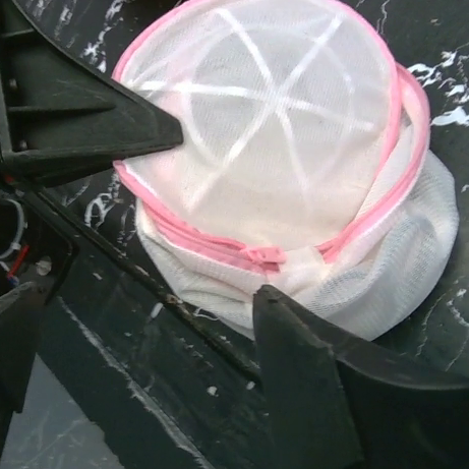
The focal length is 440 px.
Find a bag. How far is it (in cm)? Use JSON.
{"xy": [298, 201], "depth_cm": 19.8}
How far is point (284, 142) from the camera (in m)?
0.198
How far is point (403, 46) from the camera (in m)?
0.276
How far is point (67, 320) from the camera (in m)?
0.407
